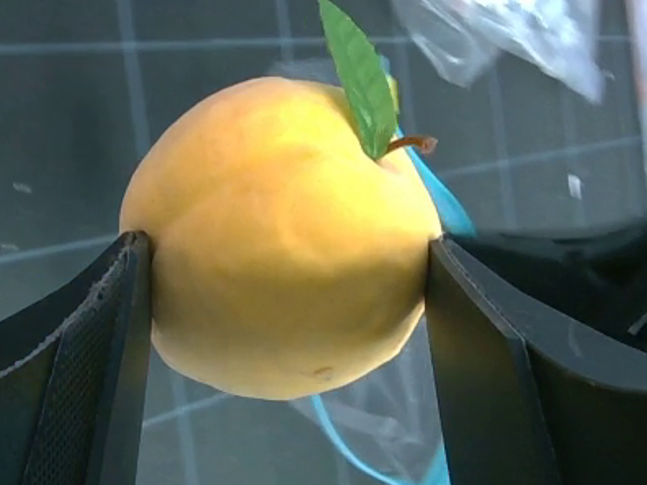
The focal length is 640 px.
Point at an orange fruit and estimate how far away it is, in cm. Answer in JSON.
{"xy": [276, 206], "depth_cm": 12.8}
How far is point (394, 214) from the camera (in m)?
0.135
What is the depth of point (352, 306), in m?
0.131
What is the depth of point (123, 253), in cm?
12.9
